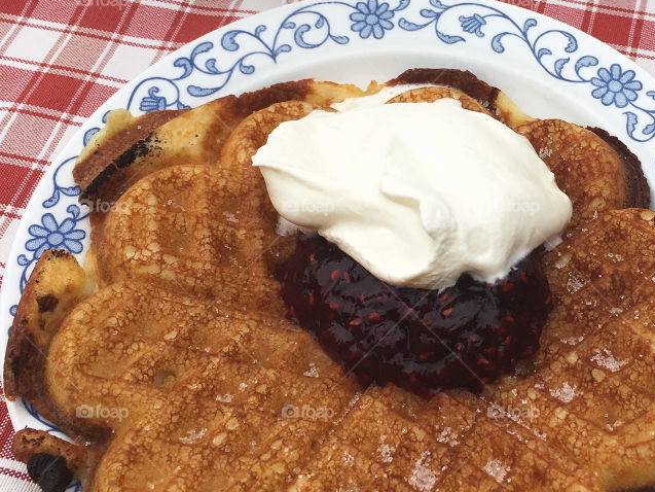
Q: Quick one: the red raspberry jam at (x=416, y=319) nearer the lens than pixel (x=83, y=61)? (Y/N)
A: Y.
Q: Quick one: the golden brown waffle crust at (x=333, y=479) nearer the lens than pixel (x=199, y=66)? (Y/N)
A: Y.
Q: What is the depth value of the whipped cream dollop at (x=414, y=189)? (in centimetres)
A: The whipped cream dollop at (x=414, y=189) sits about 29.4 cm away.
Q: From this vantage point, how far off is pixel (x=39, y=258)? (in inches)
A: That's 12.3 in.
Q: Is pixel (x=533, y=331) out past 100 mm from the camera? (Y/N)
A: Y.
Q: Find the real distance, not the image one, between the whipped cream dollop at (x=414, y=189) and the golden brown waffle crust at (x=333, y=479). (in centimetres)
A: It's about 6.5 cm.
